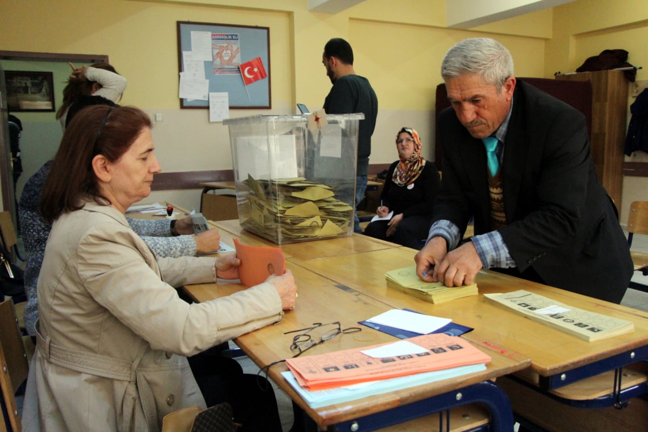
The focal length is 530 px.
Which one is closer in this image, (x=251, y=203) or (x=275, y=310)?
(x=275, y=310)

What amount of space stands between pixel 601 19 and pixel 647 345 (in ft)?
23.6

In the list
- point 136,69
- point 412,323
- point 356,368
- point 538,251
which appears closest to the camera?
point 356,368

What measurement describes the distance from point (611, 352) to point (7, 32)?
5.43m

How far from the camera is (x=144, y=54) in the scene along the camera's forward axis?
5.26 meters

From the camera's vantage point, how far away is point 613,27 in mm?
6973

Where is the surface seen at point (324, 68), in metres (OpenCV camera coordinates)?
(0.01, -1.63, 5.88)

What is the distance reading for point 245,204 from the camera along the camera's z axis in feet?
7.81

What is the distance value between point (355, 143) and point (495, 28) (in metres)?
5.86

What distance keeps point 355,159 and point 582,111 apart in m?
5.65

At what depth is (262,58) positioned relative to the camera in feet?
18.8

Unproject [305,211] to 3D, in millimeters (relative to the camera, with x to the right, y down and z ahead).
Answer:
(-70, -18, 2061)

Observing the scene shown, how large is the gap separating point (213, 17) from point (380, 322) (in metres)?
5.02

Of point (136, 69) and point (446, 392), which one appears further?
point (136, 69)

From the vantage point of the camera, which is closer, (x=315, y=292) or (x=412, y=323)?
(x=412, y=323)

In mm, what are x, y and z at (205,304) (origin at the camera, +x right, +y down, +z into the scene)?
(-260, 193, 1166)

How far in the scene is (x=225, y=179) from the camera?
5.86 meters

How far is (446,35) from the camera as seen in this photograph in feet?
22.8

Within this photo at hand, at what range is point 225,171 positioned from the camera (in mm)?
5840

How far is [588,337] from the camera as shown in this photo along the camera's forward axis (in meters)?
1.07

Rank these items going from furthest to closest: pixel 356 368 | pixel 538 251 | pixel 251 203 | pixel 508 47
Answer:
1. pixel 508 47
2. pixel 251 203
3. pixel 538 251
4. pixel 356 368

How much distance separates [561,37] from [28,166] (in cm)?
760

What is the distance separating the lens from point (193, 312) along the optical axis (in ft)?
3.67
